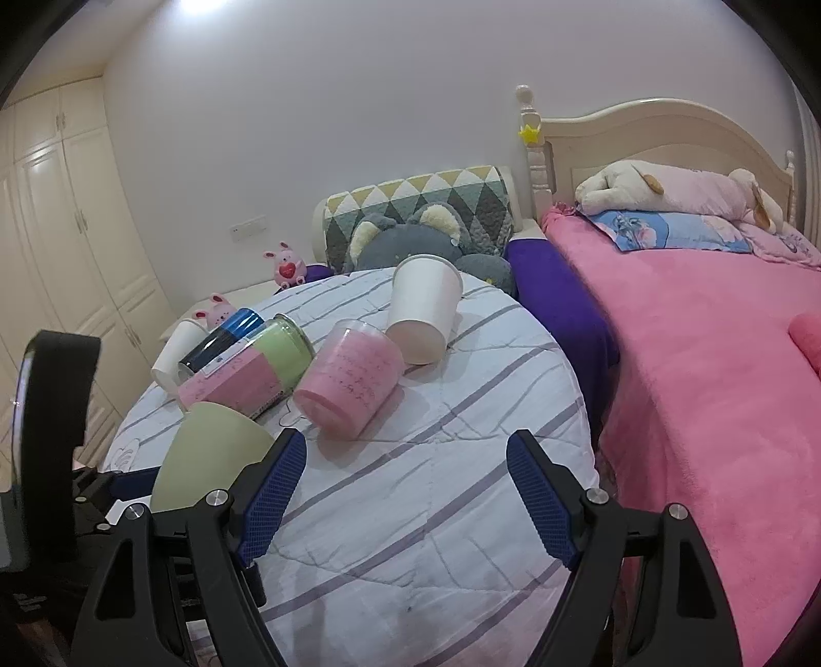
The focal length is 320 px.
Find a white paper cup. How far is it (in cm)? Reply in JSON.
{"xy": [429, 286], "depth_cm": 26.9}
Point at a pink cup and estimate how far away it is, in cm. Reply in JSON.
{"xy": [357, 367], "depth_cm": 21.0}
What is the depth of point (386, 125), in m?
0.950
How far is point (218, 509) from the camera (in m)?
0.067
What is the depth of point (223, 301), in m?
0.682
